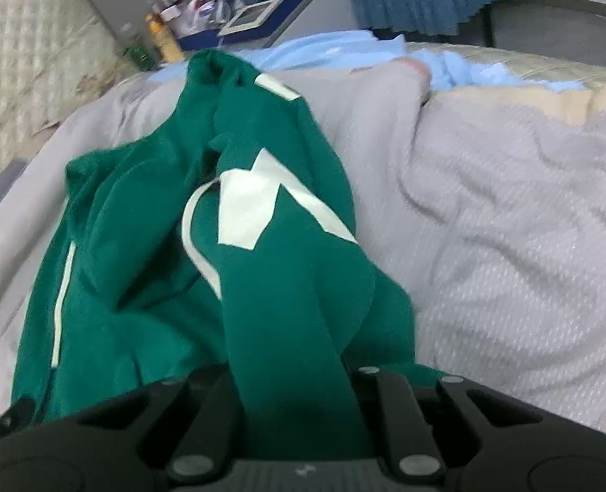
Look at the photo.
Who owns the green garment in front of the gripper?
Can't tell from the photo.

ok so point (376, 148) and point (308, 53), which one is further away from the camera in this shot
Point (308, 53).

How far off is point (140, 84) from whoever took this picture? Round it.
70 cm.

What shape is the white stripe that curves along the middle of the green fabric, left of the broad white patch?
A curved arc.

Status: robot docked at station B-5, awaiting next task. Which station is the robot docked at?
The robot is docked at station B-5.

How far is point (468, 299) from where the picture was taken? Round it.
24 cm.

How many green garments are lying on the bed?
One.

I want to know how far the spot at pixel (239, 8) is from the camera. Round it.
104 cm.

